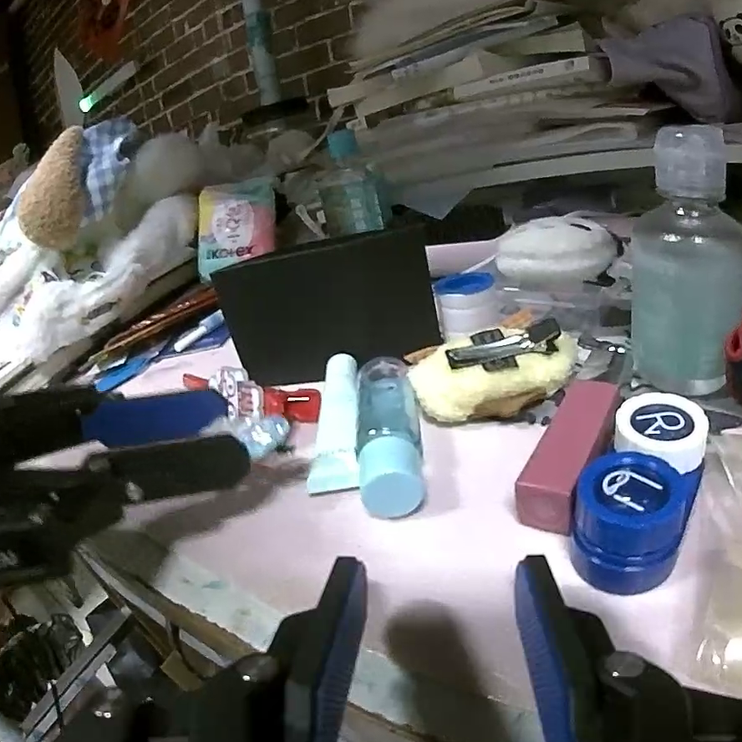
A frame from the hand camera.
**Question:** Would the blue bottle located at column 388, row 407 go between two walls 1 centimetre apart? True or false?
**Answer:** False.

